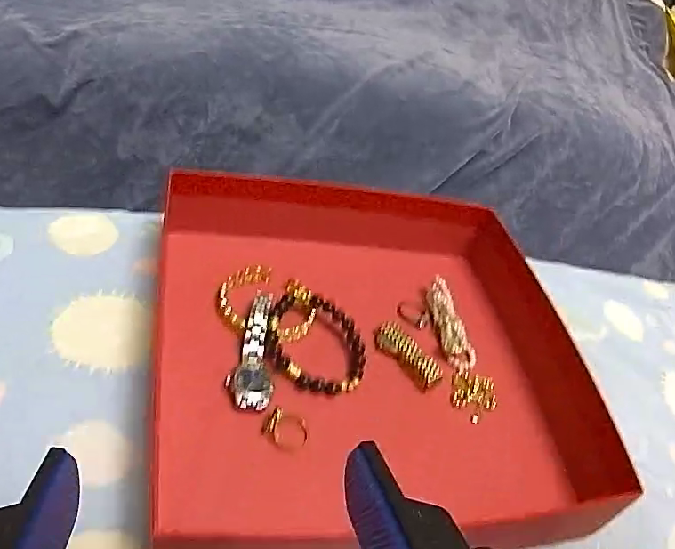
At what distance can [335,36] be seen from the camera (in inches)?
32.36

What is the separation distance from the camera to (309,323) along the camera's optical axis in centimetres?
32.4

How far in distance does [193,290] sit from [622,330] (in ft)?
1.183

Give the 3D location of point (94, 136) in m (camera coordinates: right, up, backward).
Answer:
(-0.336, 0.204, -0.714)

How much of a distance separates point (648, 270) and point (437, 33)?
64.4cm

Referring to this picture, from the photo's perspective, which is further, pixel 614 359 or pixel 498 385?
pixel 614 359

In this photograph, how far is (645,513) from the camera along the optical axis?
291 mm

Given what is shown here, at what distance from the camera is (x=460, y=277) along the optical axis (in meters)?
0.416

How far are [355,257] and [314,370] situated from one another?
11.4 centimetres

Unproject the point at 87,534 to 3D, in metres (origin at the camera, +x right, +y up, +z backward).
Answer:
(-0.102, -0.111, -0.198)

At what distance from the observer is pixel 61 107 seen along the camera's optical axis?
0.682m

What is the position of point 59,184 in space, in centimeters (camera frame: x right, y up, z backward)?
(-40.5, 14.1, -73.5)

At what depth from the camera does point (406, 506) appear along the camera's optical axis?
9.4cm

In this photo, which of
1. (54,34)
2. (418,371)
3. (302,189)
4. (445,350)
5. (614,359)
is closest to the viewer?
(418,371)

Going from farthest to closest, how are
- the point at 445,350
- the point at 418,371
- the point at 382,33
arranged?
the point at 382,33 > the point at 445,350 > the point at 418,371

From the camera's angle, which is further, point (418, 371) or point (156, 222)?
point (156, 222)

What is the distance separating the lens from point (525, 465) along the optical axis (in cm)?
29.6

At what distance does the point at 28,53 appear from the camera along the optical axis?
2.115 ft

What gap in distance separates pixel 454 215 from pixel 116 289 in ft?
0.808

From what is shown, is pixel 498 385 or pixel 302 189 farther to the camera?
pixel 302 189

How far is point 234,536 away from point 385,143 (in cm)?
72.0

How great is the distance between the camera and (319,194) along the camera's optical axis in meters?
0.373

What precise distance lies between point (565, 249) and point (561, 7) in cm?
67.0
